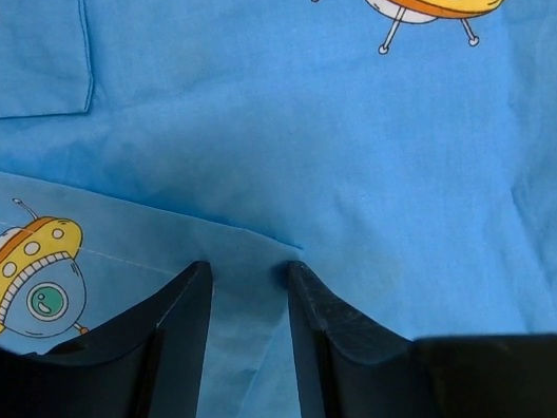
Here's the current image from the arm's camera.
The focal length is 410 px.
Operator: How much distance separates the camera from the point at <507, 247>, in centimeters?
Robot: 14.6
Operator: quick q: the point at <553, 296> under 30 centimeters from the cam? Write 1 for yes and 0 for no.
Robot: 1
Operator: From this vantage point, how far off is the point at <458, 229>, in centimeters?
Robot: 14.4
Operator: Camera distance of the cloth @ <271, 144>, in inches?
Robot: 5.3
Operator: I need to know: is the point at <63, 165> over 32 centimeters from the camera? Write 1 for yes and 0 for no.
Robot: 0
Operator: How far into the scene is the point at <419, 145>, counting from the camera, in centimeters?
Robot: 13.5
